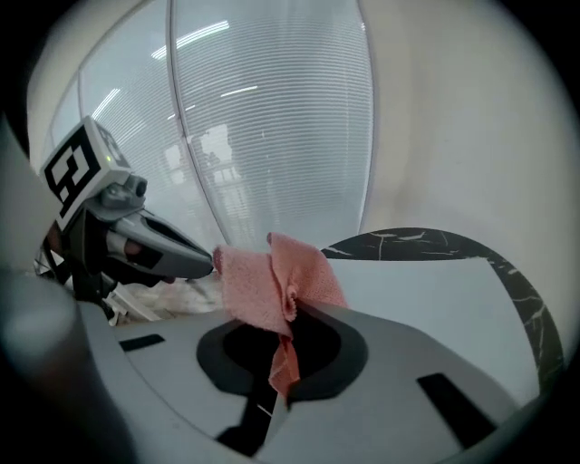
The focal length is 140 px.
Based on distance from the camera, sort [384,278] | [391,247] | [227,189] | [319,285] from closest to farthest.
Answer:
[319,285] → [384,278] → [391,247] → [227,189]

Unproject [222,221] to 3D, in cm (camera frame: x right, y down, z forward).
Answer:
(-49.4, -6.5, 94.2)

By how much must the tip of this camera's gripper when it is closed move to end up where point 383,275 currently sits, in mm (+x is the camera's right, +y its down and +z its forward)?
(118, 1, 33)

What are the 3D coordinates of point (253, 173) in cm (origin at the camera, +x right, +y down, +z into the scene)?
(-21.9, -34.1, 76.9)

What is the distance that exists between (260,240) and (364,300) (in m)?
0.990

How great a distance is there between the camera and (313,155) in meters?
0.730

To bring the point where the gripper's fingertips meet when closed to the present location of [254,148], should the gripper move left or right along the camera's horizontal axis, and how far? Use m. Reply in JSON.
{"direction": "left", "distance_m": 0.193}

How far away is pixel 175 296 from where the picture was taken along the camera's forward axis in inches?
39.16

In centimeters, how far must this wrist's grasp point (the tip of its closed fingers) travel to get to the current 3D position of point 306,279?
2.4

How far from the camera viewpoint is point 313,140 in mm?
683

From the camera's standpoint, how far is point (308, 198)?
886 mm

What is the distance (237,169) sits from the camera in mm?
745

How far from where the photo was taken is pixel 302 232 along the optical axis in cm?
104.0

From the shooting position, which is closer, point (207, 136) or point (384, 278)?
point (384, 278)

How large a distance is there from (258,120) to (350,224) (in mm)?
936

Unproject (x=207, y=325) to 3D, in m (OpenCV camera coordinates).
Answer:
(-0.042, 0.049, 0.055)

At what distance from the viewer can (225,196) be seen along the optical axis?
32.89 inches

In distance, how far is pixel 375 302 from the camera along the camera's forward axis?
118mm

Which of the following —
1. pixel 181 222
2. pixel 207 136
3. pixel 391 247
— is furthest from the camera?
pixel 181 222

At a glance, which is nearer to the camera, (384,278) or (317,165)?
(384,278)

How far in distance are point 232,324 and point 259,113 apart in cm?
85.4

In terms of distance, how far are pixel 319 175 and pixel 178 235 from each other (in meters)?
0.811

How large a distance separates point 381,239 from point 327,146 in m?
0.667

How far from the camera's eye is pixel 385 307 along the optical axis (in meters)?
0.111

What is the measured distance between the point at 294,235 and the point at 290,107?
2.732 ft

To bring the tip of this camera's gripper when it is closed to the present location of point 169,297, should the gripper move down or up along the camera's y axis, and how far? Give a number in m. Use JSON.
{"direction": "down", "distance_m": 0.594}

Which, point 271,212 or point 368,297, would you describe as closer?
point 368,297
